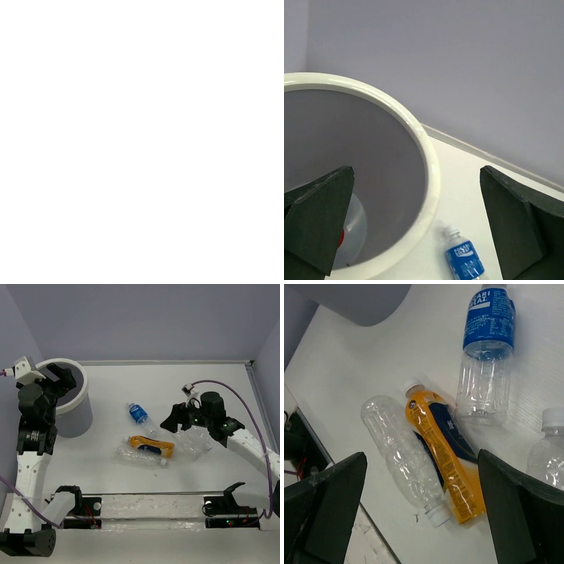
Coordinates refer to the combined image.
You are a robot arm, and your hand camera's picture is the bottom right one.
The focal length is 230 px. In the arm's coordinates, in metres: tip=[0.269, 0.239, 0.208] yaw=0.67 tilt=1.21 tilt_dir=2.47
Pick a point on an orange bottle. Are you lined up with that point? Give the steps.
Orange bottle: pixel (446, 459)
Where the gripper would land, going straight down: (497, 472)
Offset right in the picture ~ -0.044 m
Offset up in the picture ~ 0.013 m
Picture right, in the arm's axes = (cos(yaw), sin(yaw)) = (cos(0.67), sin(0.67)) = (0.784, 0.621)
Picture up, in the arm's axes = (-sin(yaw), cos(yaw)) = (-0.621, 0.784)
Move = offset right * picture right + offset up * picture up = -0.044 * (0.784, 0.621) + 0.013 * (-0.621, 0.784) = (-0.043, -0.017) m
Goal = tip + move = (0.269, 0.239) + (-0.043, -0.017) = (0.226, 0.222) m
Length of the move = sqrt((-0.043)**2 + (-0.017)**2) = 0.046 m
Lined up (within 0.02 m)? 0.046 >= 0.02, so no
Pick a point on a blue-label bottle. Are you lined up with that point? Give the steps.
Blue-label bottle: pixel (487, 354)
Where the gripper would land, going straight down: (497, 472)
Offset right in the picture ~ 0.013 m (measured parallel to the ground, though from here the point appears left of the landing spot)
Offset up in the picture ~ 0.142 m
Picture right, in the arm's axes = (cos(yaw), sin(yaw)) = (cos(0.67), sin(0.67)) = (0.784, 0.621)
Picture up, in the arm's axes = (-sin(yaw), cos(yaw)) = (-0.621, 0.784)
Move = offset right * picture right + offset up * picture up = 0.013 * (0.784, 0.621) + 0.142 * (-0.621, 0.784) = (-0.078, 0.119) m
Goal = tip + move = (0.269, 0.239) + (-0.078, 0.119) = (0.191, 0.358) m
Length of the move = sqrt((-0.078)**2 + 0.119**2) = 0.142 m
Lined up (within 0.02 m)? 0.142 >= 0.02, so no
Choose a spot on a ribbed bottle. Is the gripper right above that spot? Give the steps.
Ribbed bottle: pixel (399, 450)
Where the gripper would land, going straight down: (497, 472)
Offset right in the picture ~ -0.121 m
Offset up in the picture ~ 0.032 m
Picture right, in the arm's axes = (cos(yaw), sin(yaw)) = (cos(0.67), sin(0.67)) = (0.784, 0.621)
Picture up, in the arm's axes = (-sin(yaw), cos(yaw)) = (-0.621, 0.784)
Move = offset right * picture right + offset up * picture up = -0.121 * (0.784, 0.621) + 0.032 * (-0.621, 0.784) = (-0.115, -0.050) m
Goal = tip + move = (0.269, 0.239) + (-0.115, -0.050) = (0.154, 0.189) m
Length of the move = sqrt((-0.115)**2 + (-0.050)**2) = 0.125 m
Lined up (within 0.02 m)? 0.125 >= 0.02, so no
